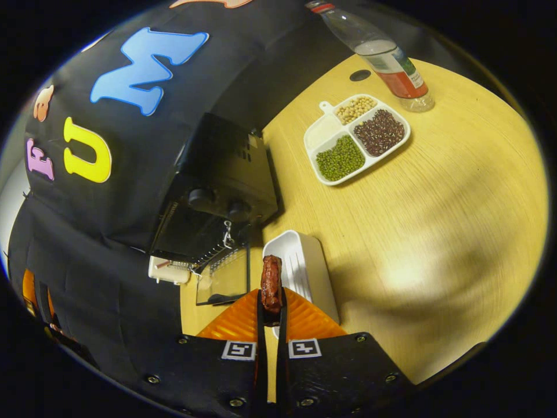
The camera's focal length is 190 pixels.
**Locate the tabletop with one point.**
(418, 220)

**If you stretched a string from the surface at (255, 294) straight to the surface at (234, 320), how long would it be? Reply in plain English.**
The distance is about 3.5 cm.

**Do you have the lowered oven door in sight? (yes/no)**
Yes

**Where in the image do you see the electric oven, and how far from the camera (in cm)?**
(220, 203), 26.2 cm

**Checking: how far is the food at (271, 283) from my camera right now? Reply in plain English.**
I'd say 11.2 cm.

